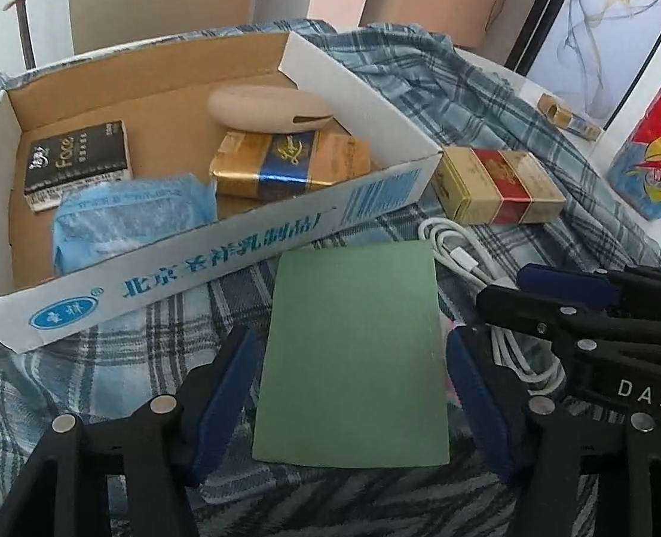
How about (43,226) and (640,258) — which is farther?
(640,258)

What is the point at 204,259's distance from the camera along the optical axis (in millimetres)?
142

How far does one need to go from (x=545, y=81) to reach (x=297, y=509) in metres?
2.139

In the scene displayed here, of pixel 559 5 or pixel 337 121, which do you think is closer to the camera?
pixel 337 121

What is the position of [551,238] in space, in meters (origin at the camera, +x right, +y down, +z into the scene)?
(0.155, -0.018, 0.224)

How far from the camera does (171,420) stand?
0.072 m

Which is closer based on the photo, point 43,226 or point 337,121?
point 43,226

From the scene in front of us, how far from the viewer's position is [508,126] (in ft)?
0.932

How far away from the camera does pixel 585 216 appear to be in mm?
231

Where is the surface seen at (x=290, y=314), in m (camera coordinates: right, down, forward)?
(-0.016, 0.018, 0.144)

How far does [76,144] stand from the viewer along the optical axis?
16.2cm

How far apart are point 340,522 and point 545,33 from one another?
2152 millimetres

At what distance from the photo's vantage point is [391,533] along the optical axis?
94mm

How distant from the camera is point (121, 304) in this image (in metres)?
0.131

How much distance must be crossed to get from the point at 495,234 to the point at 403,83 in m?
0.178

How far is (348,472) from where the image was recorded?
0.116 m

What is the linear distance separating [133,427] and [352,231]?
153 mm

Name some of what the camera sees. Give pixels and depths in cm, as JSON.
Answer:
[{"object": "beige case", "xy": [268, 110], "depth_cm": 18.6}, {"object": "flat green card", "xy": [352, 353], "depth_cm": 11.9}, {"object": "gold-blue pack", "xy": [287, 162], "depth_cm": 19.0}, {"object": "black pack", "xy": [77, 162], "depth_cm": 15.5}, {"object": "blue plastic pack", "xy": [132, 215], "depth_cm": 13.9}, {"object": "open cardboard box", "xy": [210, 264], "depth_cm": 14.7}]
